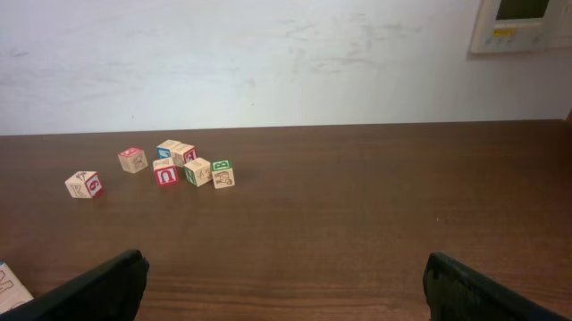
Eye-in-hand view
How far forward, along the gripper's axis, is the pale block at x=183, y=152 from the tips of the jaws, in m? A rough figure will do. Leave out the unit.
0.37
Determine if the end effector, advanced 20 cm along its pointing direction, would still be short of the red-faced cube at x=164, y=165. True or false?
true
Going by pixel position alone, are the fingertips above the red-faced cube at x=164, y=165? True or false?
false
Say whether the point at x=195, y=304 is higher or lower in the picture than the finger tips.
lower
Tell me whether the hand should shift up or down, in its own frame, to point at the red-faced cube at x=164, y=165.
down
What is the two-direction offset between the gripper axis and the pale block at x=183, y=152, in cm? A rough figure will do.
17 left and 12 down
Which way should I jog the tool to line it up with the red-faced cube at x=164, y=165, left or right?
left
